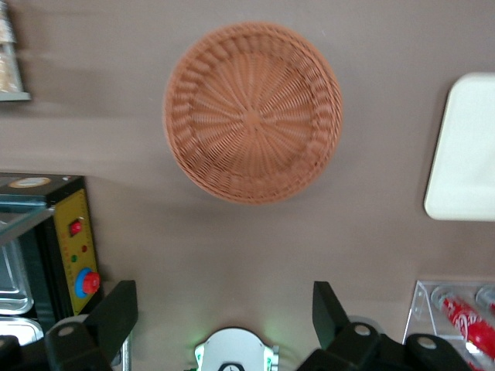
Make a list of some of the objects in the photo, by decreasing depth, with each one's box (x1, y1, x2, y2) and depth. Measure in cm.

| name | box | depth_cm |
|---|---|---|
| clear plastic container | [404, 281, 495, 371] | 67.4 |
| white rectangular tray | [425, 73, 495, 221] | 57.3 |
| red soda can | [432, 288, 495, 359] | 54.2 |
| metal tray | [0, 317, 43, 345] | 53.4 |
| round wicker basket | [164, 22, 342, 204] | 52.7 |
| black yellow toy oven | [0, 173, 102, 343] | 50.6 |

